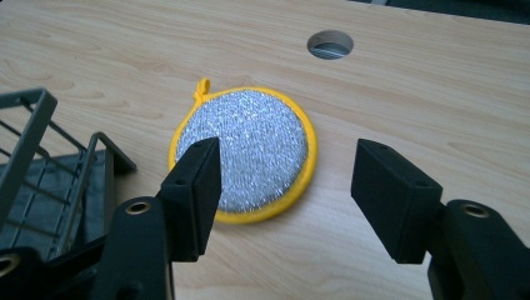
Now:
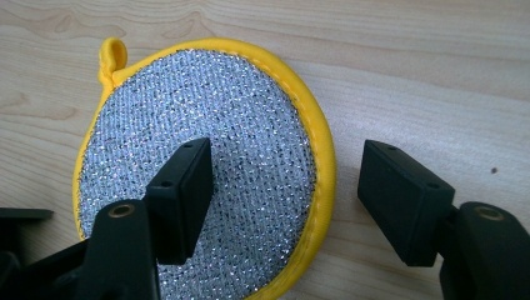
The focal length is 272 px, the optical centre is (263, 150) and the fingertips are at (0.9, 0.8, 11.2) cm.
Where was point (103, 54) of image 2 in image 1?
[200, 84]
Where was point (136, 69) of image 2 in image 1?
[218, 95]
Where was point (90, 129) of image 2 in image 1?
[183, 124]
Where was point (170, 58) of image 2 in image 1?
[238, 92]
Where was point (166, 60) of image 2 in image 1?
[236, 93]
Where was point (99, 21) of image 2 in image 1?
[184, 70]
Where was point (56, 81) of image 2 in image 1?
[150, 97]
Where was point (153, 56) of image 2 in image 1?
[228, 90]
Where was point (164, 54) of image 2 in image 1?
[235, 89]
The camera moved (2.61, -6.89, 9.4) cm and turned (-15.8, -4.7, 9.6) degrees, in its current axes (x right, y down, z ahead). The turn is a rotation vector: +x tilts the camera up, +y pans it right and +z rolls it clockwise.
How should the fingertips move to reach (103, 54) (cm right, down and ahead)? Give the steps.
Same point in image 1: (200, 84)
Lens distortion: small
Corrected for the turn = (200, 84) rotated by (15.8, 4.7, -9.6) degrees = (200, 10)
Shift in x = 200 - 103 = 97 px
Pixels from centre = 200 - 263 = -63 px
Depth = (focal length * move right - pixels from centre * move ahead) / shift = (272 * 2.61 - (-63) * 9.4) / 97 = (709.92 - (-592.2)) / 97 = 1302.12 / 97 = 13.4 cm
Right of the camera = (x - centre x) * depth / focal length = (103 - 263) * 13.4 / 272 = -7.9 cm
Down from the camera = (y - centre y) * depth / focal length = (54 - 150) * 13.4 / 272 = -4.7 cm
From the fingertips = (right, down, depth) - fingertips = (-7.9, -4.7, 13.4) - (0.9, 0.8, 11.2) = (-8.8, -5.5, 2.2) cm
Between the fingers? no
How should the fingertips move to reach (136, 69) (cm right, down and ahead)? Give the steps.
Same point in image 1: (218, 95)
Lens distortion: small
Corrected for the turn = (218, 95) rotated by (15.8, 4.7, -9.6) degrees = (222, 19)
Shift in x = 222 - 136 = 86 px
Pixels from centre = 222 - 263 = -41 px
Depth = (focal length * move right - pixels from centre * move ahead) / shift = (272 * 2.61 - (-41) * 9.4) / 86 = (709.92 - (-385.4)) / 86 = 1095.32 / 86 = 12.7 cm
Right of the camera = (x - centre x) * depth / focal length = (136 - 263) * 12.7 / 272 = -5.9 cm
Down from the camera = (y - centre y) * depth / focal length = (69 - 150) * 12.7 / 272 = -3.8 cm
From the fingertips = (right, down, depth) - fingertips = (-5.9, -3.8, 12.7) - (0.9, 0.8, 11.2) = (-6.8, -4.6, 1.5) cm
Between the fingers? no
